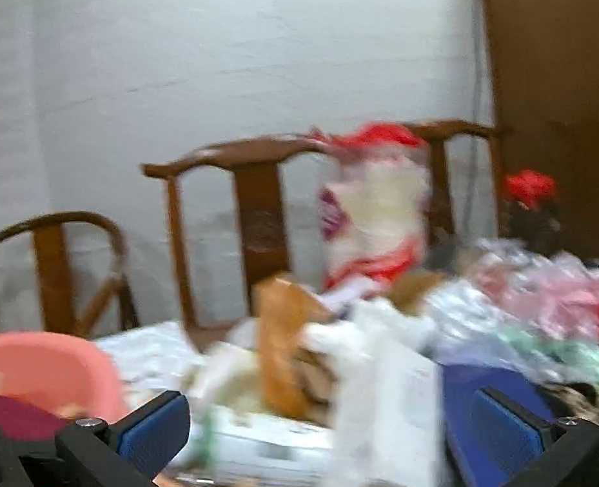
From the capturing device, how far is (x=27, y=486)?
0.209 feet

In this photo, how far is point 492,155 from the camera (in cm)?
123.5

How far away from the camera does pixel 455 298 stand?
1.173 ft

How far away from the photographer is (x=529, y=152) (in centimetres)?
128.7

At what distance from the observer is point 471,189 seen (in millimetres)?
1416

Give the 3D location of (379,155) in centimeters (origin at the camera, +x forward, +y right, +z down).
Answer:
(48.4, 8.1, -9.1)

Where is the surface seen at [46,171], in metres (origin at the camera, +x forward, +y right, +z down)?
(1.366, -0.802, -0.238)

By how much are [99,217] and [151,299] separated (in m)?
0.318

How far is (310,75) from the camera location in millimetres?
1322

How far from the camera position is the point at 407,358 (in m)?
0.302

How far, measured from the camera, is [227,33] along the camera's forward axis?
4.157 feet

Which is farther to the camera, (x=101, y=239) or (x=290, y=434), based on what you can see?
(x=101, y=239)

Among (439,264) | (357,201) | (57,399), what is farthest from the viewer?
(357,201)

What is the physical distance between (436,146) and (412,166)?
0.793 m

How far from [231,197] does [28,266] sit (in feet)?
2.321

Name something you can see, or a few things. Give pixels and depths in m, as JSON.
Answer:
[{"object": "white paper box", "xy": [384, 423], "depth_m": 0.253}, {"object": "brown door", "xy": [584, 88], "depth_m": 0.963}, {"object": "pink basin", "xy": [42, 362], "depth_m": 0.361}]

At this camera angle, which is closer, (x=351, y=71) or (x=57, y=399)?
(x=57, y=399)

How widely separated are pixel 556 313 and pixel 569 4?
100.3 cm
